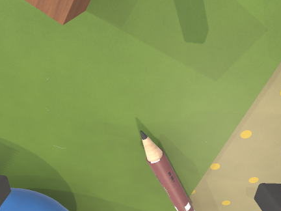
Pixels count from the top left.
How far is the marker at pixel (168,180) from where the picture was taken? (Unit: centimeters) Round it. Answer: roughly 16 cm
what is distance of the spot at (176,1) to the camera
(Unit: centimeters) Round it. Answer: roughly 11 cm
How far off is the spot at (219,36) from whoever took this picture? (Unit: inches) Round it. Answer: roughly 5 in
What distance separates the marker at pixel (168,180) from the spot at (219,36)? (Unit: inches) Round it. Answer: roughly 4 in
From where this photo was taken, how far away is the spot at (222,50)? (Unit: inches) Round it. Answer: roughly 5 in
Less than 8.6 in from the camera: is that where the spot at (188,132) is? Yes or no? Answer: yes
